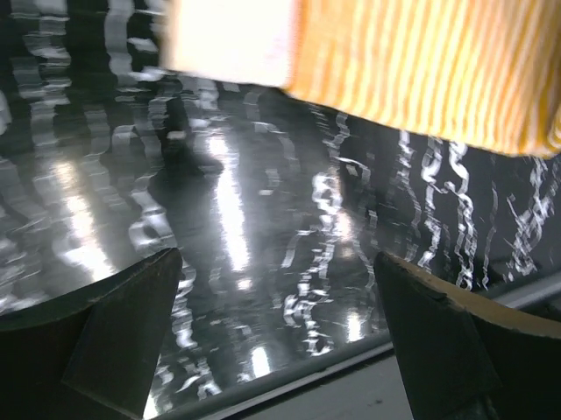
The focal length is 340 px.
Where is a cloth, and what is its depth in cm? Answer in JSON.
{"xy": [238, 41], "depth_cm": 24.5}
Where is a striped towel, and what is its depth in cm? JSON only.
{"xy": [458, 70], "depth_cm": 32.8}
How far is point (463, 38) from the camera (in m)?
0.323
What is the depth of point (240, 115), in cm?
28.7
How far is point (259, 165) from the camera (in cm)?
30.4
